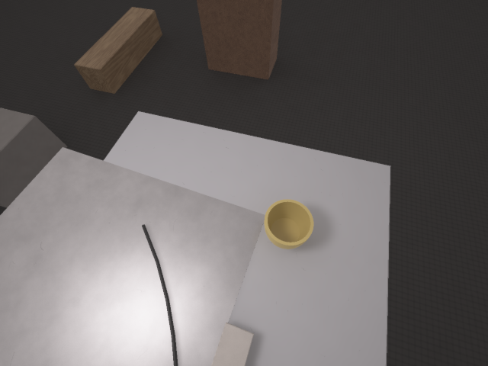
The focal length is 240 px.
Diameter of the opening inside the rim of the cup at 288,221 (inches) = 2.4 inches
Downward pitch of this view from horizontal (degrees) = 60°
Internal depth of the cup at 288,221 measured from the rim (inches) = 1.8 inches
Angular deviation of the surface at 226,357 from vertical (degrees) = 90°
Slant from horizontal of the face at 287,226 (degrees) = 0°
